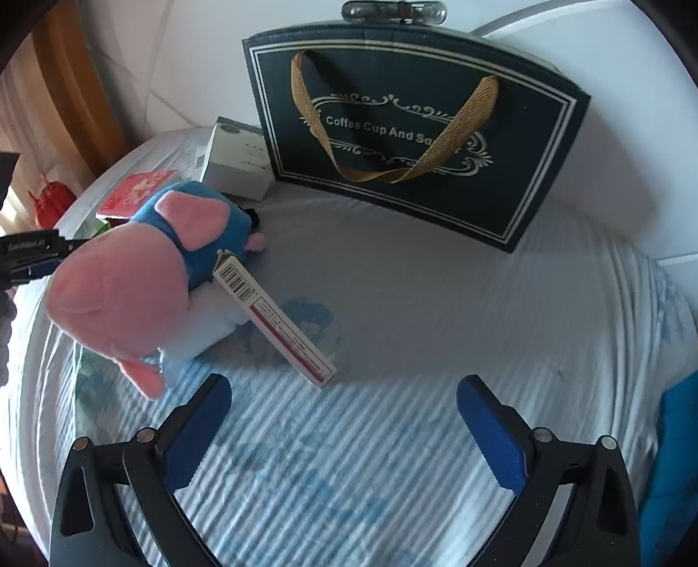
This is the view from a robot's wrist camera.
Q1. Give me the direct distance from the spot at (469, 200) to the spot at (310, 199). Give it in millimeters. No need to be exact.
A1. 159

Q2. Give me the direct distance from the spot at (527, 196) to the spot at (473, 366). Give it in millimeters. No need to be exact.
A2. 140

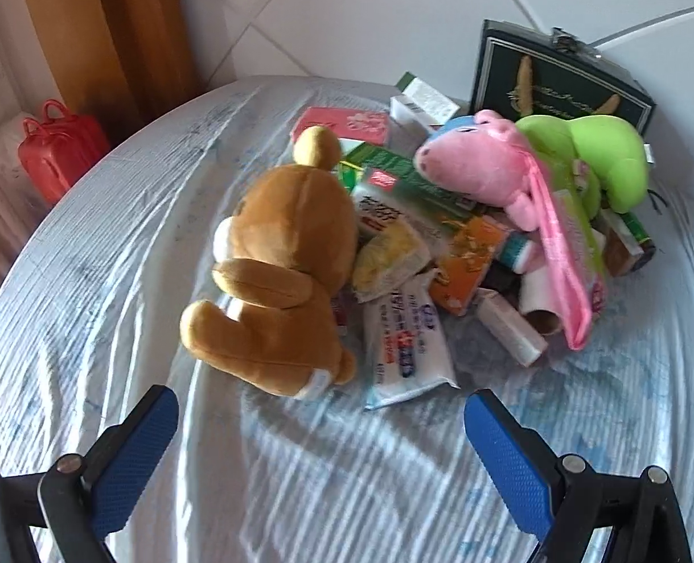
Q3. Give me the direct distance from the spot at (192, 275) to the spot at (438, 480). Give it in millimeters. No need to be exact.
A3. 293

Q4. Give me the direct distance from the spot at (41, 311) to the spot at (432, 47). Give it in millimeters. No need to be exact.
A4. 697

